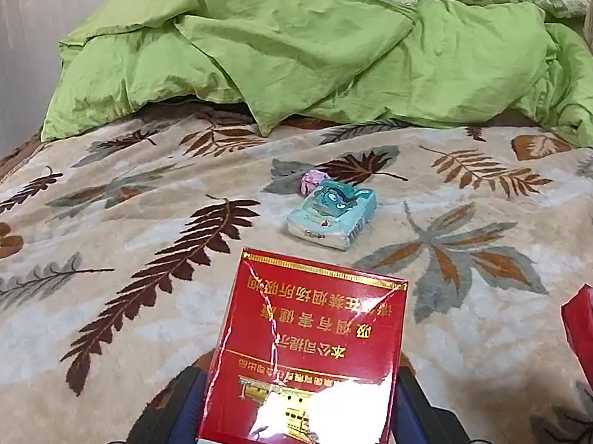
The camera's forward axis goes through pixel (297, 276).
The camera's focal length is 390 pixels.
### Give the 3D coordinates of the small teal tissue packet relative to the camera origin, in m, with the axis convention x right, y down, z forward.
(0.028, -0.053, 0.321)

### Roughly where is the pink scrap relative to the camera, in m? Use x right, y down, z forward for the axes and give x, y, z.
(0.015, -0.091, 0.365)

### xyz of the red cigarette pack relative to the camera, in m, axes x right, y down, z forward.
(0.003, 0.024, 0.109)

